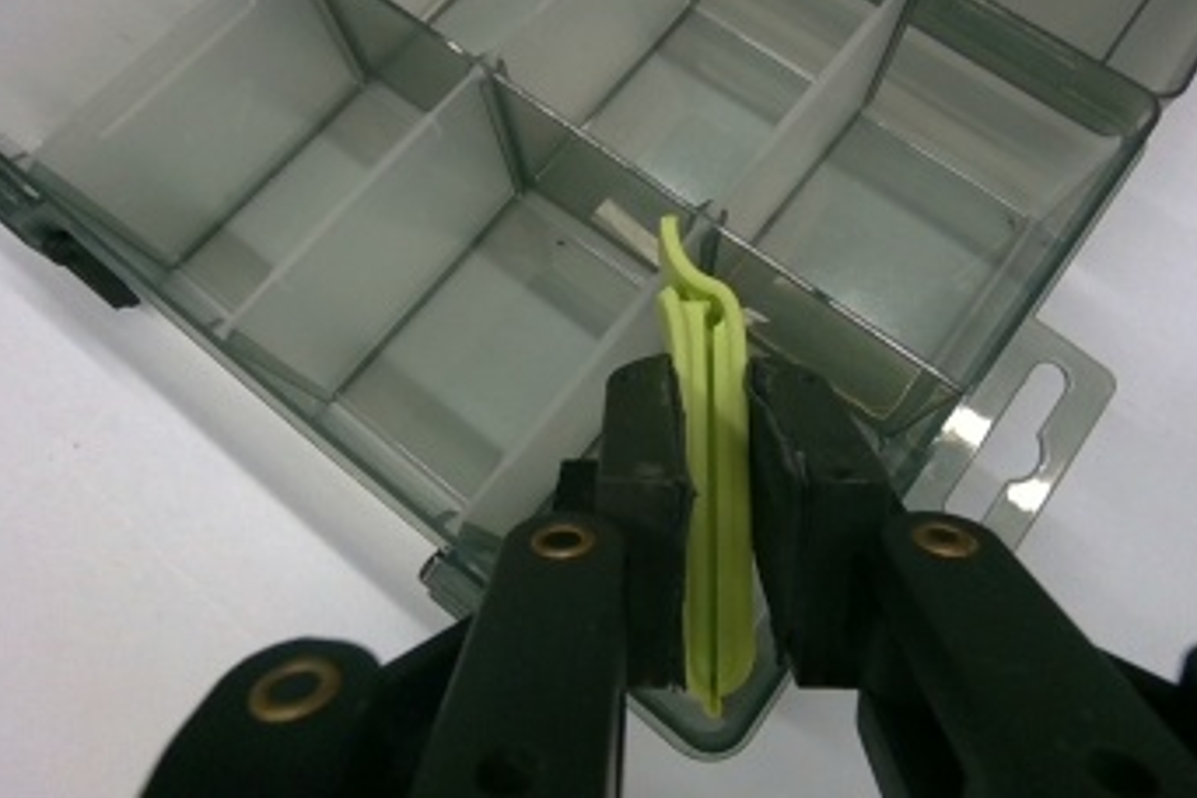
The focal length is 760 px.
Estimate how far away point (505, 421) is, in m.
0.155
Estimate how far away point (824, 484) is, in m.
0.070
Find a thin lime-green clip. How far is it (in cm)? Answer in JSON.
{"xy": [701, 316], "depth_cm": 8.8}
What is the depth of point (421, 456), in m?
0.153
